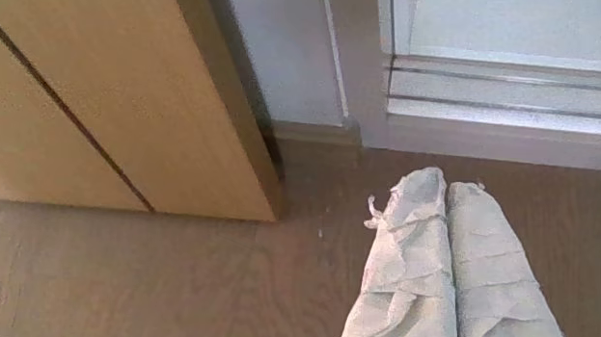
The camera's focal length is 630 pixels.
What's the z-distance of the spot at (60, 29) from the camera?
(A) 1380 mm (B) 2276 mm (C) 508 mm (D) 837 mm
C
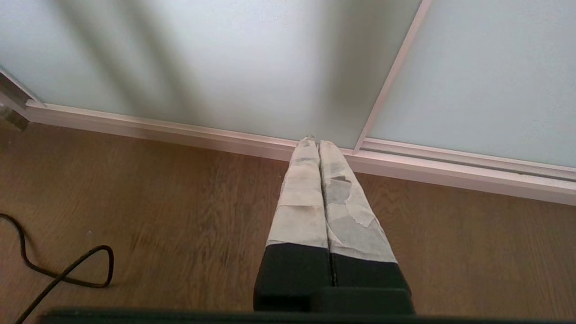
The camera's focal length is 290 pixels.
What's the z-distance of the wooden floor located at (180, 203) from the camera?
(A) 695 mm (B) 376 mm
A
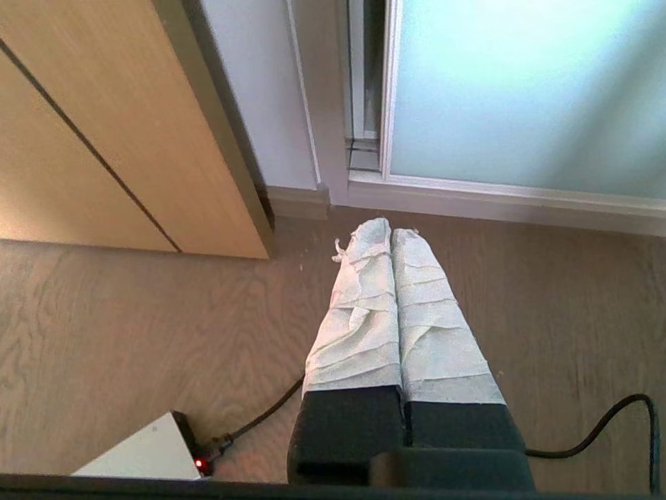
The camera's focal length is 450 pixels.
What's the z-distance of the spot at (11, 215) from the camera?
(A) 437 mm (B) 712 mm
B
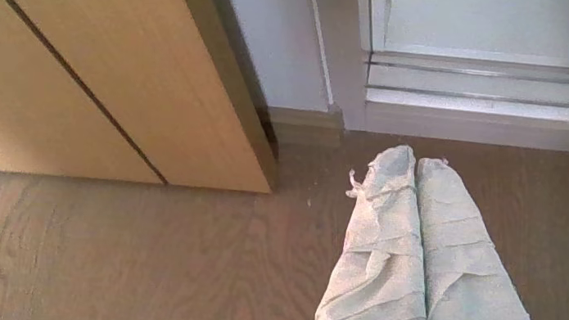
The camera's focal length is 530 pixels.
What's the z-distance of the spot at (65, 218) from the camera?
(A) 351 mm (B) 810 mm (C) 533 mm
B
